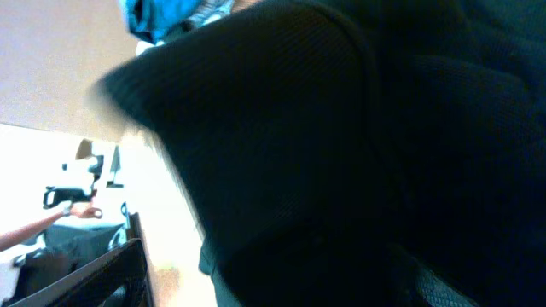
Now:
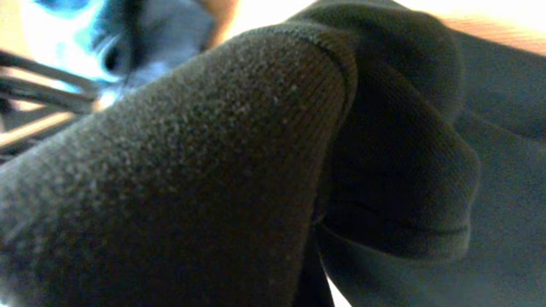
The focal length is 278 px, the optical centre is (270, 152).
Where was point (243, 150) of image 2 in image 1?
moved
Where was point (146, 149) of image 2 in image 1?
moved
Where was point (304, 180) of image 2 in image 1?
moved
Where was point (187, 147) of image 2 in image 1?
moved
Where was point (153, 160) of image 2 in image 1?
moved
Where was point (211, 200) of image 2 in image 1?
moved
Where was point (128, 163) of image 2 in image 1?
moved
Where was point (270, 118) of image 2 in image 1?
moved
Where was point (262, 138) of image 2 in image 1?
moved
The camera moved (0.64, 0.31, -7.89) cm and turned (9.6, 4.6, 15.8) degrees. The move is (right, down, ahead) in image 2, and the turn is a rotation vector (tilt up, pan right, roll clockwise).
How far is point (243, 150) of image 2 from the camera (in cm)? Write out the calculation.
In image 1: it moved, so can't triangulate
Estimated depth ≈ 5.6 cm
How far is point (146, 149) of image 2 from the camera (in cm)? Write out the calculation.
In image 1: it moved, so can't triangulate
Estimated depth ≈ 5.0 cm
